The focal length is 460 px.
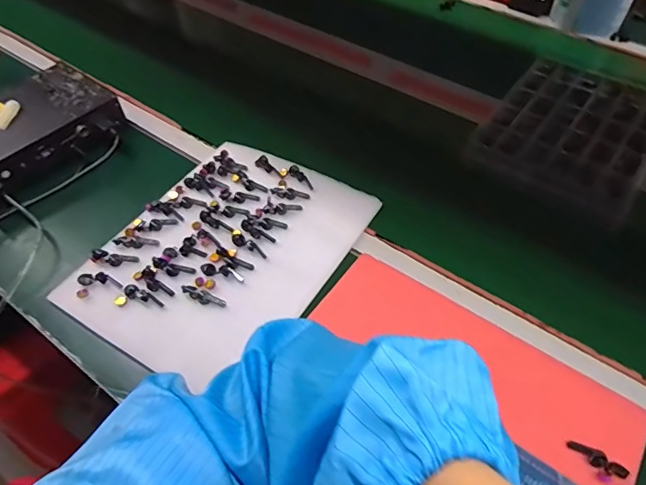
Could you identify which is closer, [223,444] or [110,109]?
[223,444]

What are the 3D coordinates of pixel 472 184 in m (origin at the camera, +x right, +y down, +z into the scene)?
(0.225, -0.088, 0.681)

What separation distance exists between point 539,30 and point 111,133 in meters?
0.866

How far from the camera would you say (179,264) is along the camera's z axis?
578mm

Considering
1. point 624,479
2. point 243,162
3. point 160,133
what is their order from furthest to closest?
1. point 160,133
2. point 243,162
3. point 624,479

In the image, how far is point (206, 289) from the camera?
555 millimetres

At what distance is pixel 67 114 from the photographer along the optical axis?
692 mm

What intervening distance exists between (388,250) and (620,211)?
1.045 feet

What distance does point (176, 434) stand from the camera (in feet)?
0.780

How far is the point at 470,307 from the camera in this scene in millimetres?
548

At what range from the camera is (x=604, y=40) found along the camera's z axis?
2.988ft

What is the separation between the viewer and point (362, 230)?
612 millimetres

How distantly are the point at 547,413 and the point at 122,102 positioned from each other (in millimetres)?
719

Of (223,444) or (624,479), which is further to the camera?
(624,479)

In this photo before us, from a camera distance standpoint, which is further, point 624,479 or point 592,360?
point 592,360

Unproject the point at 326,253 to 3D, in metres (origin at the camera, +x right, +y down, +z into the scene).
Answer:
(0.005, 0.014, 0.588)

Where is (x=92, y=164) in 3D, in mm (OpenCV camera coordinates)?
(-328, -112, 683)

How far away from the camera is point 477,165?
0.671 meters

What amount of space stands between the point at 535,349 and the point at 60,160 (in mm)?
695

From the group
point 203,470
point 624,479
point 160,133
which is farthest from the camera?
point 160,133

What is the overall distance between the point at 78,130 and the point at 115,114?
0.060 m

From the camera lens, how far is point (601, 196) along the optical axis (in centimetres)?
59.6
